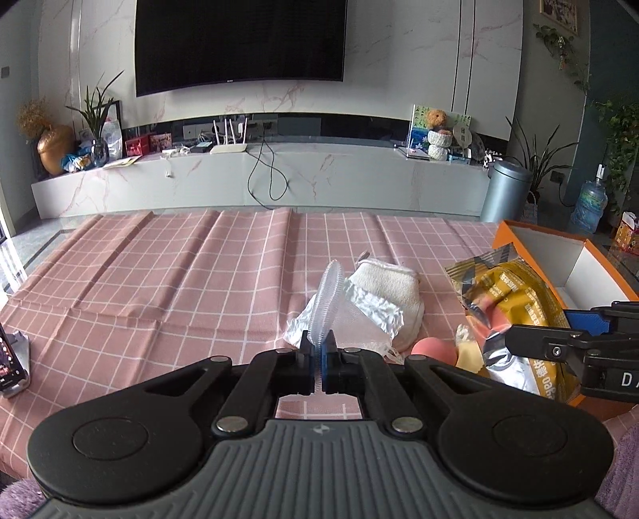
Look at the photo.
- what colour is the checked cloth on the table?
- it's pink with thin white lines.
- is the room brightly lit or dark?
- the room looks brightly lit.
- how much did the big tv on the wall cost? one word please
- unknown
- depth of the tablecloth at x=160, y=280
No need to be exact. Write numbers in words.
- Seventeen inches.
